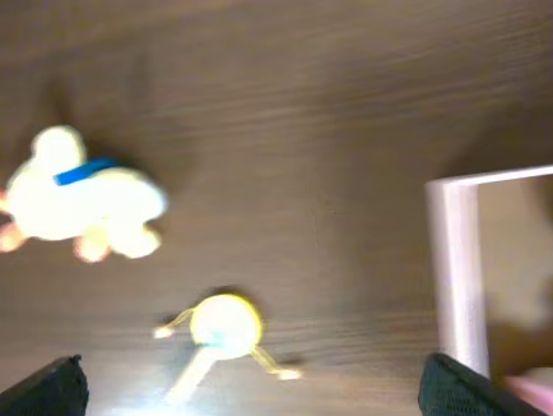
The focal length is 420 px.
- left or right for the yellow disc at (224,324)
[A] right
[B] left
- B
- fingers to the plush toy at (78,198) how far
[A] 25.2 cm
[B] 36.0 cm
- A
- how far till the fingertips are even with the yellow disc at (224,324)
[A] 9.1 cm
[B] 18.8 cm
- B
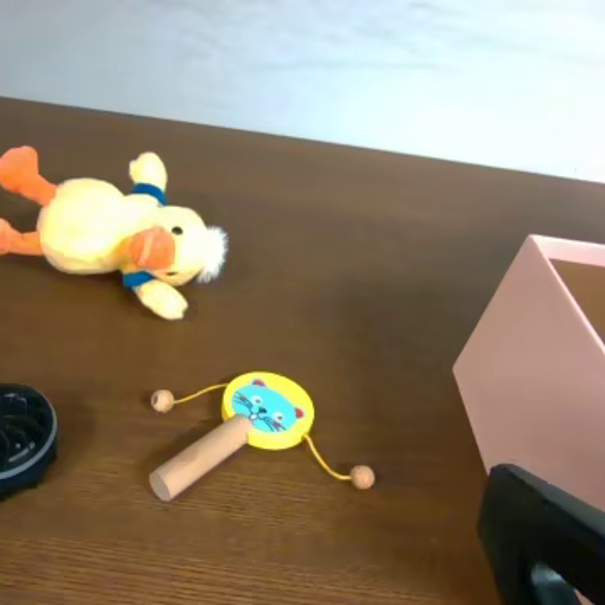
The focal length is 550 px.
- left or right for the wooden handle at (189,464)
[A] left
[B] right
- A
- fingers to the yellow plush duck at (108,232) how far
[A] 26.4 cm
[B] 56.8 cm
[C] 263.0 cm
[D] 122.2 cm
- A
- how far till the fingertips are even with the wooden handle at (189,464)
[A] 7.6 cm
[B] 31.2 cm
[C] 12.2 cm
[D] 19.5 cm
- C
